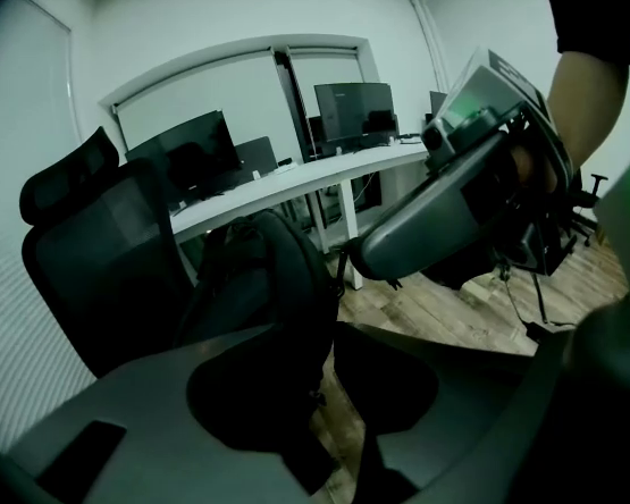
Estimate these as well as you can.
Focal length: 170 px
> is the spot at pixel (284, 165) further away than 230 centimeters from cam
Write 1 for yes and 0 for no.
0
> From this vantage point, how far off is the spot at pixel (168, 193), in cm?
79.0
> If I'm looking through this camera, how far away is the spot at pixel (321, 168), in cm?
77.8
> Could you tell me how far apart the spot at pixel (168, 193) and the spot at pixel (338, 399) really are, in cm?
142.3
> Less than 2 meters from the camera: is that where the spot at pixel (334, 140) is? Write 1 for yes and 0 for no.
1
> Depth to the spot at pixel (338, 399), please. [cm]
67.4
